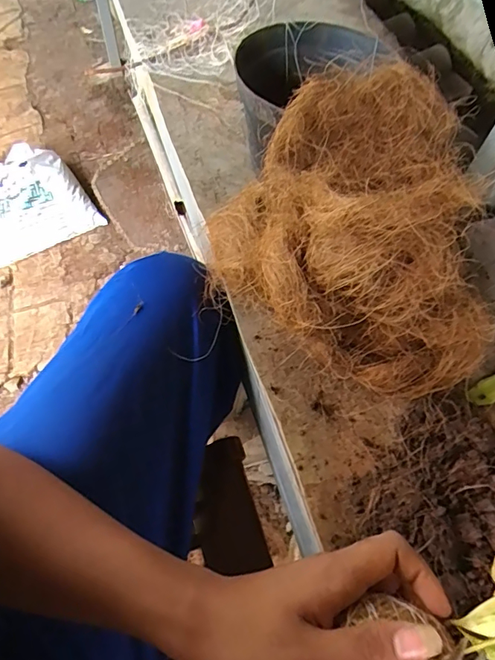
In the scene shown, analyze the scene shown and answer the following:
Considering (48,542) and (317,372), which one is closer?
(48,542)

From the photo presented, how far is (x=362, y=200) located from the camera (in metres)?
0.31

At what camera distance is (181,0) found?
77.2cm

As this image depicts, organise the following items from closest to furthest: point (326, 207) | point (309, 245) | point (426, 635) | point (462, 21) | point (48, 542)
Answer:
point (426, 635), point (48, 542), point (326, 207), point (309, 245), point (462, 21)

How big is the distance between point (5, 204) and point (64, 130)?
0.40 metres

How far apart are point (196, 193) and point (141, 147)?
1.00 metres

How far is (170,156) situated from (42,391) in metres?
0.35

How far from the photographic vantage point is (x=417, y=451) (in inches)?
15.80

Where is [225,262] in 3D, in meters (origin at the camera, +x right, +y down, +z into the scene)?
(-0.021, -0.065, 0.442)

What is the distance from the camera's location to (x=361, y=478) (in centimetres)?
39.6

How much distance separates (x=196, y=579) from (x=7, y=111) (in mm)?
1787

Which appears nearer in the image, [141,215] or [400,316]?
[400,316]

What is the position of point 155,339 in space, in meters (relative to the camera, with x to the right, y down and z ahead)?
(-0.087, 0.008, 0.439)

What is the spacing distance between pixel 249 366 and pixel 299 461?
0.10 meters

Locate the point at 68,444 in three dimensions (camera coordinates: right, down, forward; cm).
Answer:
(-15.5, 9.9, 40.7)

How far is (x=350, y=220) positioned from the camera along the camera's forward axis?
32.3 centimetres

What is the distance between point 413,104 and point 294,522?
37.2cm

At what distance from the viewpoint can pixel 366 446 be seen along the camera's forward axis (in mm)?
409

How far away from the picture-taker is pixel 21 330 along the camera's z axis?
1148 millimetres

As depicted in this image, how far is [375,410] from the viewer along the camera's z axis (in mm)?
424

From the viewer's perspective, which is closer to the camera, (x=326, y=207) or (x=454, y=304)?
(x=326, y=207)

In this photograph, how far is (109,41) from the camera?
1.06 metres

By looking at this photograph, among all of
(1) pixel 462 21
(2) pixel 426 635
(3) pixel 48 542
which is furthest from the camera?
(1) pixel 462 21
